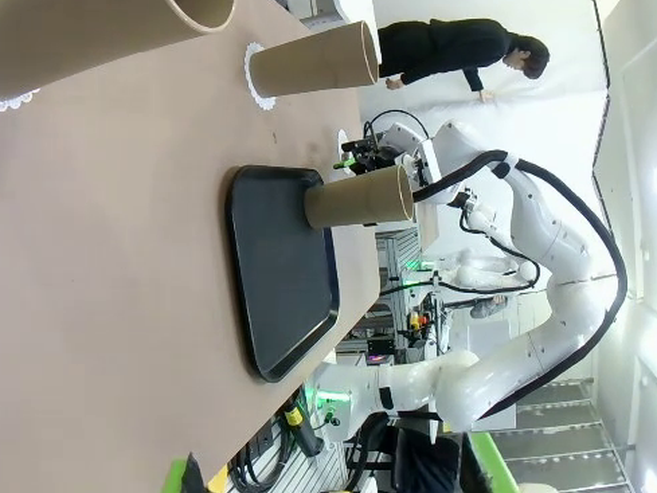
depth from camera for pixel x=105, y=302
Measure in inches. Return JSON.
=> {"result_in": 13.3}
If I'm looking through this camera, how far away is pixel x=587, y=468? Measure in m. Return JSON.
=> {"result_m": 3.431}
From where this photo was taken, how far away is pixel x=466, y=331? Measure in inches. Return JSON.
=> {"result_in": 100.0}
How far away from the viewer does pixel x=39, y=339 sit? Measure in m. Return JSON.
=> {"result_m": 0.271}
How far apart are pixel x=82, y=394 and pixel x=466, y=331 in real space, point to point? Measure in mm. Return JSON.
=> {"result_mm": 2449}
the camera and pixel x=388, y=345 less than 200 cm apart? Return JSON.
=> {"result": false}
